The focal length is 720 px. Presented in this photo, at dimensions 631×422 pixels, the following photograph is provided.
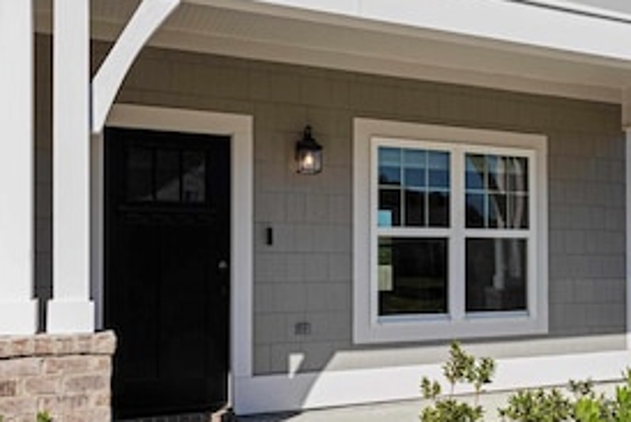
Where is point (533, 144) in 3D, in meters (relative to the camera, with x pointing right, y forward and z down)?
(2.39, 7.65, -0.72)

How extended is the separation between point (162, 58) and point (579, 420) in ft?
15.1

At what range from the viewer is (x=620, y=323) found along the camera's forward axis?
7.83 meters

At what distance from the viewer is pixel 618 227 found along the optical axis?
7.99 meters

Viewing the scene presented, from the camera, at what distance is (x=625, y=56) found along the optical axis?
560 centimetres

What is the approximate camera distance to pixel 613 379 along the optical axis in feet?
25.3

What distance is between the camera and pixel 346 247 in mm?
6867

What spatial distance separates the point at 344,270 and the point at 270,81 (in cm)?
186

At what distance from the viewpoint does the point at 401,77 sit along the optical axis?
23.4 ft

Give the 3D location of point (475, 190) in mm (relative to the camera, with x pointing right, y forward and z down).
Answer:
(1720, 7506, -208)

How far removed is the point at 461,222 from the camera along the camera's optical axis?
7.38 m

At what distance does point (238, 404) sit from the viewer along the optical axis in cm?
639

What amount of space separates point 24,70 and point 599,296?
20.6ft

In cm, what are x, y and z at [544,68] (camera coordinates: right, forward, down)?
(232, 710, -142)

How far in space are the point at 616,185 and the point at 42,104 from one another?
594 cm

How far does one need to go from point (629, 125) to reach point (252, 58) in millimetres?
4333

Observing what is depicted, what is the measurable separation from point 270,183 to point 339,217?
2.42ft

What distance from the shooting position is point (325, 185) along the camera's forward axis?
22.4 feet
